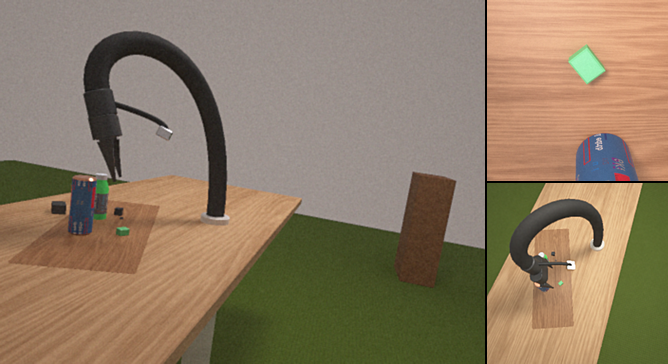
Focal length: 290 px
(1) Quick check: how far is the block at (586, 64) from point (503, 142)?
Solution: 4.5 inches.
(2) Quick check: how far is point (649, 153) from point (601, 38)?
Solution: 5.0 inches.
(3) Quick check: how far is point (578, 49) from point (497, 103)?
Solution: 3.5 inches.
